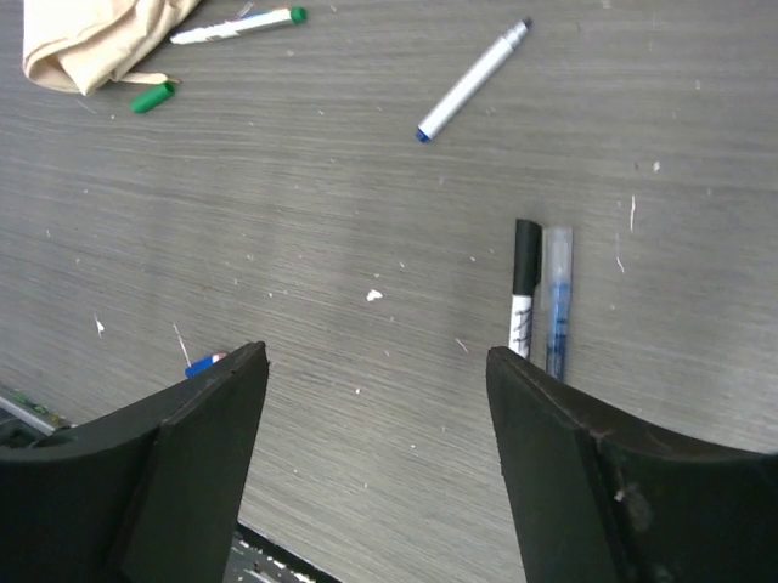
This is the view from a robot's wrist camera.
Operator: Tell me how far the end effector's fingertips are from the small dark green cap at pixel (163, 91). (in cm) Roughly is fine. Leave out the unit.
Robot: 34
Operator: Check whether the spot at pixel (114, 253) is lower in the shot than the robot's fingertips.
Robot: no
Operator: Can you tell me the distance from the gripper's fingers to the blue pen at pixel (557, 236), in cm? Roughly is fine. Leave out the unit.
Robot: 15
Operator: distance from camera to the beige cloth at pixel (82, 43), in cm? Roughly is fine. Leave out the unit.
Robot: 37
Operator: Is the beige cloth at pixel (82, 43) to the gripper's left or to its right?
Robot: left
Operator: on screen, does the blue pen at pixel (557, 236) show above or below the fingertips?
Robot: above
